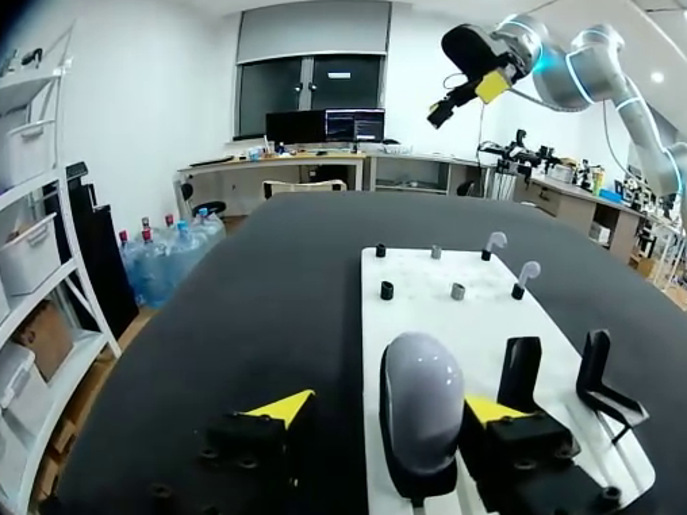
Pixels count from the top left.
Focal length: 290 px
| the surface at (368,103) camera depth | 257 cm. |
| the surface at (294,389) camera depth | 15 cm. |
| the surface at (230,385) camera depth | 15 cm. |
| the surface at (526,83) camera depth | 199 cm. |
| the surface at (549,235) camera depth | 41 cm. |
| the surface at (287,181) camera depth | 281 cm. |
